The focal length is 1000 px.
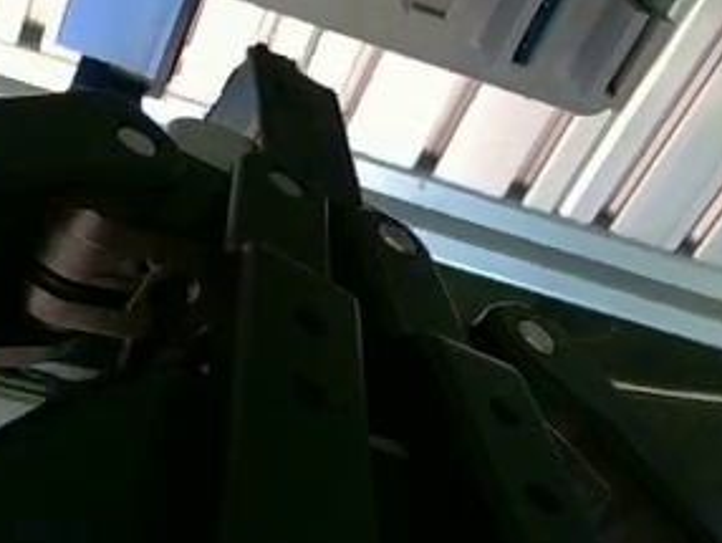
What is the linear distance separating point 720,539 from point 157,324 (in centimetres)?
6.3

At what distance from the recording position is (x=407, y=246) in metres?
0.14

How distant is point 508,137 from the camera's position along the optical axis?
15.45 inches

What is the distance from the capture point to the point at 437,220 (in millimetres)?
415

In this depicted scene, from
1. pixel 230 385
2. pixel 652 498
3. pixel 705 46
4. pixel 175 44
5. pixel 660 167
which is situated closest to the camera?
pixel 230 385

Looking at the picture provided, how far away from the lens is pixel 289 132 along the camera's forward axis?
0.15 m

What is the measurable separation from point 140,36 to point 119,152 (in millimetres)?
84

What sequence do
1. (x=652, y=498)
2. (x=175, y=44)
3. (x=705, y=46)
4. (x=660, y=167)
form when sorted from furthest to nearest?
(x=660, y=167)
(x=705, y=46)
(x=175, y=44)
(x=652, y=498)

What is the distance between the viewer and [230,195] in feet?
0.39

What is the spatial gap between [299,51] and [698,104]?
152mm

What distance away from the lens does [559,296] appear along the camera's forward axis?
443 mm

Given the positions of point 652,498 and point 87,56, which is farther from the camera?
point 87,56

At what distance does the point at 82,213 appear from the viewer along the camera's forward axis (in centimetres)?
10.6

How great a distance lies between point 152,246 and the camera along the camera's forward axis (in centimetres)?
11.3

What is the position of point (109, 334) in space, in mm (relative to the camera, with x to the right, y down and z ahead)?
(-29, 7, 113)

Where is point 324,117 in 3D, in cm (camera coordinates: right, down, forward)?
(-0.6, -2.4, 15.8)

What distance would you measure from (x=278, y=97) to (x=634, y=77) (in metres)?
0.22

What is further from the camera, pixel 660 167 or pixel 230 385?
pixel 660 167

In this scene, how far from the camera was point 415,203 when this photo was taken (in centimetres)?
40.6

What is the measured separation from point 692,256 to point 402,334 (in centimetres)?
34.8

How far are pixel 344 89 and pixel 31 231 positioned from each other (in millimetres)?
277

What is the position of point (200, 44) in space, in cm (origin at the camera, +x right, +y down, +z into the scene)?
(-5.8, -8.2, 35.5)
